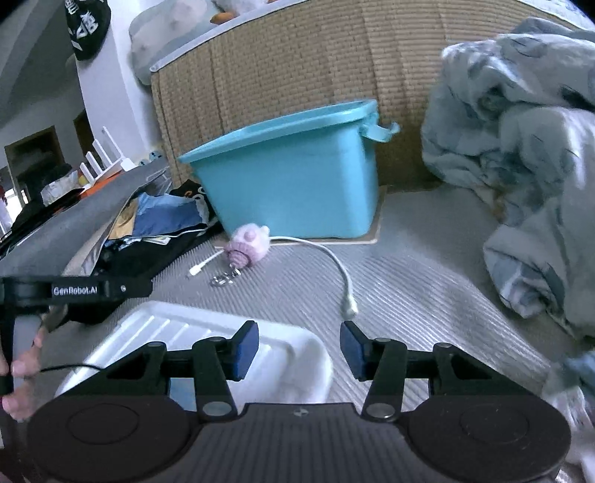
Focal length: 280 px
### Identify the one closer to the camera: point column 301, row 352 or point column 121, row 258.
a: point column 121, row 258 b: point column 301, row 352
b

### How far away from the viewer does the crumpled blue-grey floral blanket at column 521, row 148 sit?
a: 34.6 cm b: 18.7 cm
b

### What's the distance from my viewpoint to point column 282, row 308?
a: 26.4 cm b: 53.4 cm c: 6.5 cm d: 13.1 cm
a

### Tell me which of point column 397, row 378 and point column 490, row 172 is more distant from the lens.
a: point column 397, row 378 b: point column 490, row 172
b

